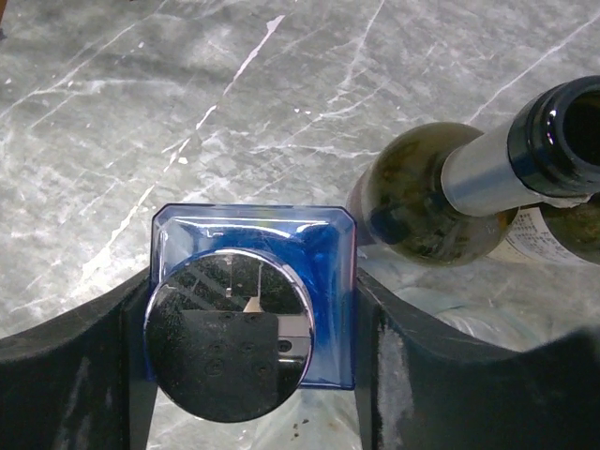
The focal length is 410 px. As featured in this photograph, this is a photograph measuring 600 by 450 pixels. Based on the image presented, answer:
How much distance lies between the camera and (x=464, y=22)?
404 mm

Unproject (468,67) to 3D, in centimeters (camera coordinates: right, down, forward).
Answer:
(16.2, -15.2, 40.1)

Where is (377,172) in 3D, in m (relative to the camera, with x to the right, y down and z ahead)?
(0.039, -0.027, 0.212)

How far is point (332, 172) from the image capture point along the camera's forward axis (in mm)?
393

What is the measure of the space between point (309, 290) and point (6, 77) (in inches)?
17.71

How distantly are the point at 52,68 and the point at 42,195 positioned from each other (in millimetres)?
132

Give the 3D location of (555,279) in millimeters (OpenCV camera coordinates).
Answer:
(235, 51, 387)

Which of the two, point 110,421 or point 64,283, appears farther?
point 64,283

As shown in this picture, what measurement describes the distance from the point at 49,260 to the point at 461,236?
37.9 cm

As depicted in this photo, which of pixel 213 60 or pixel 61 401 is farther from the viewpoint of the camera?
pixel 213 60

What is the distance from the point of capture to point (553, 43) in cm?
40.3

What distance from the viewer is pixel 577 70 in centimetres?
40.1

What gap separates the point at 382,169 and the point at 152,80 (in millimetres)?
295

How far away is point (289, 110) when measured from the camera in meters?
0.398

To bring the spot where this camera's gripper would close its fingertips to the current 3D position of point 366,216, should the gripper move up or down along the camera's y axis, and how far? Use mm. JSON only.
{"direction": "up", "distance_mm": 23}

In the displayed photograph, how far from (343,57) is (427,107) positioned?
0.095 meters

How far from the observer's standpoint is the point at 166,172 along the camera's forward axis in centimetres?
39.3

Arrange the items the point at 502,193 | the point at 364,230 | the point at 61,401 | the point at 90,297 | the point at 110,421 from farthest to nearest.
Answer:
the point at 90,297
the point at 364,230
the point at 502,193
the point at 110,421
the point at 61,401

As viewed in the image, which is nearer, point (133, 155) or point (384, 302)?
point (384, 302)

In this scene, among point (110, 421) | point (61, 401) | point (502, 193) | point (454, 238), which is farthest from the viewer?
point (454, 238)

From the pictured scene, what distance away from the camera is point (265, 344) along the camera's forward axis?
0.101 metres

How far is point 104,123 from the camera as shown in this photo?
39.7cm

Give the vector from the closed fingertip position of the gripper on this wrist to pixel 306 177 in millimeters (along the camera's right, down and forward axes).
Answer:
(20, -64, 245)

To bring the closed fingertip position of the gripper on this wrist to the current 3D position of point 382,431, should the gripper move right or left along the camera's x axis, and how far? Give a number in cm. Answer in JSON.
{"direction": "right", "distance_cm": 3.4}

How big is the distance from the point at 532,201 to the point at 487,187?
0.015 m

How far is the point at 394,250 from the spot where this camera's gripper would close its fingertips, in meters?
0.092

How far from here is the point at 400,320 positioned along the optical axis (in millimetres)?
92
